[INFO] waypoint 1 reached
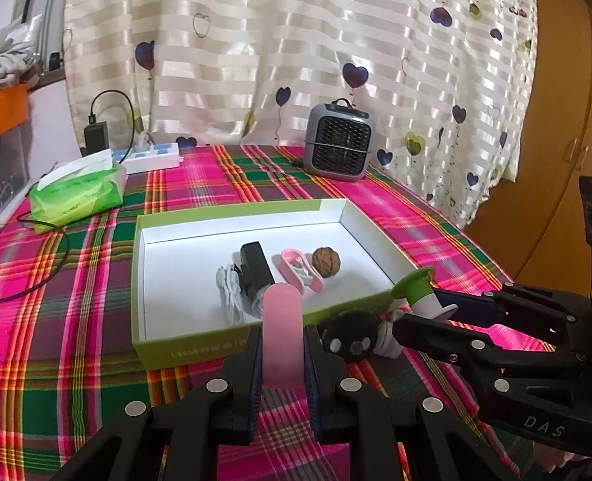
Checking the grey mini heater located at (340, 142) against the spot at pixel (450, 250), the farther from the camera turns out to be the grey mini heater located at (340, 142).
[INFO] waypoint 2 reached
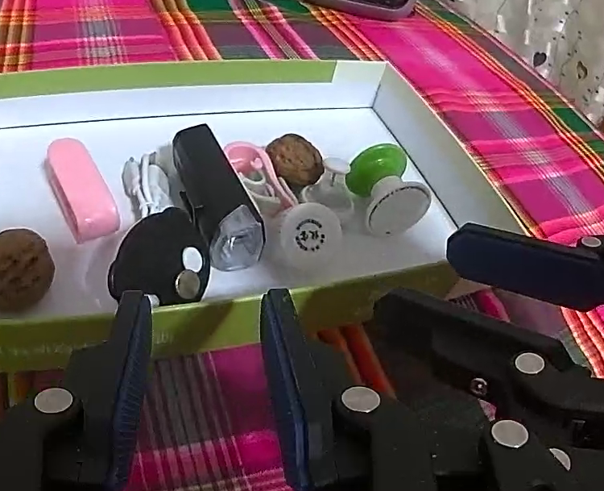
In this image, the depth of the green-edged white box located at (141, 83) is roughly 10 inches.
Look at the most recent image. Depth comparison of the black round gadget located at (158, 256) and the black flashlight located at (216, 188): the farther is the black flashlight.
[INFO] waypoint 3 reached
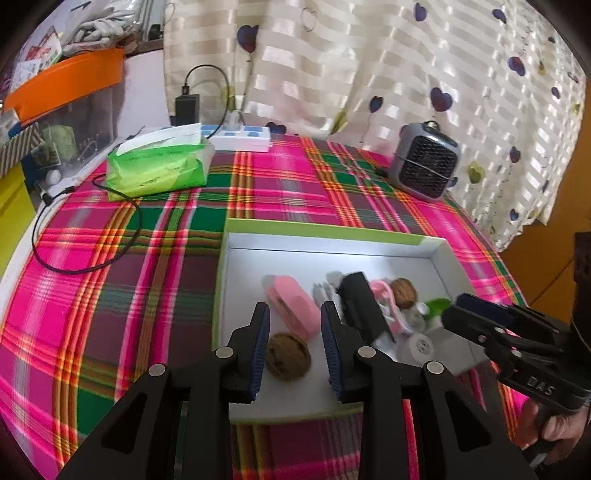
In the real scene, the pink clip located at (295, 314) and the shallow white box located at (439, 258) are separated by 8 inches, point to point.
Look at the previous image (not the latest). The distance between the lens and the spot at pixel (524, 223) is 11 inches.
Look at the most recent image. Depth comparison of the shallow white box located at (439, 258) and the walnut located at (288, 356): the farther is the shallow white box.
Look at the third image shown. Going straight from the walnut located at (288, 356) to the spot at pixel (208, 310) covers 3 inches.
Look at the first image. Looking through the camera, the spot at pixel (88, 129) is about 13 inches away.
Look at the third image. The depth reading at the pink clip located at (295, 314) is 6 inches.
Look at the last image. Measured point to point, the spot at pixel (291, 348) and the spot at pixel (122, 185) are 10 inches apart.
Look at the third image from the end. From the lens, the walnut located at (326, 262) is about 10 inches away.
